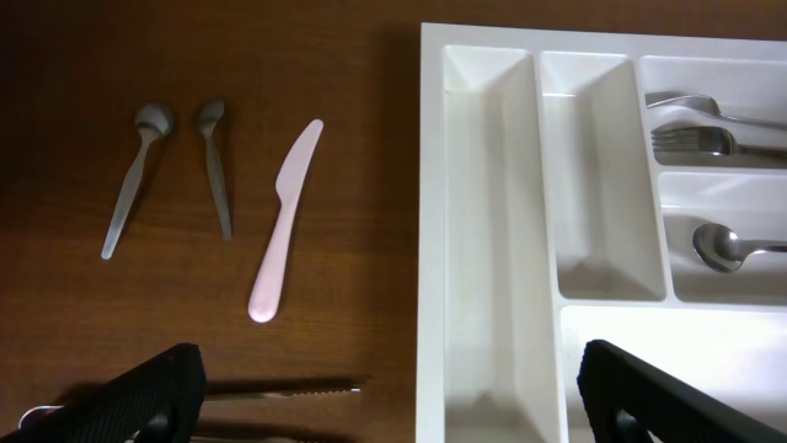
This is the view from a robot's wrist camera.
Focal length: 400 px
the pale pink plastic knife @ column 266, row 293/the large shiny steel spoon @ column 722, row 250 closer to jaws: The pale pink plastic knife
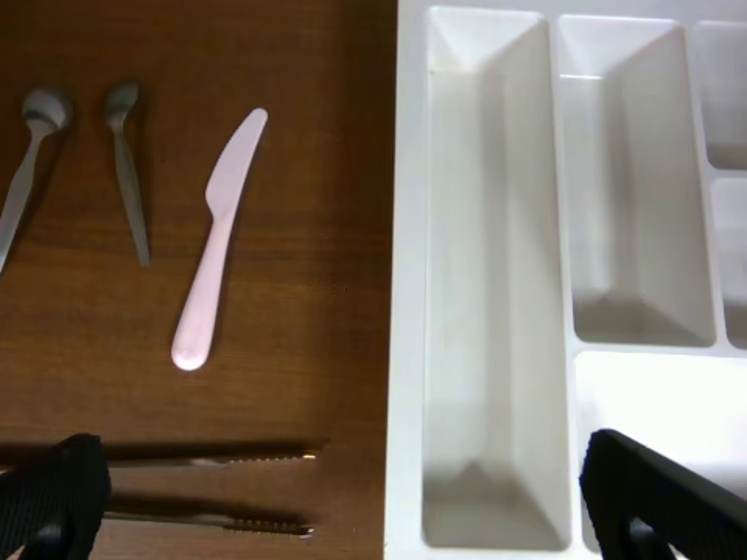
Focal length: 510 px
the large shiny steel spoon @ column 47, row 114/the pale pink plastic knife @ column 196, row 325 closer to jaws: The pale pink plastic knife
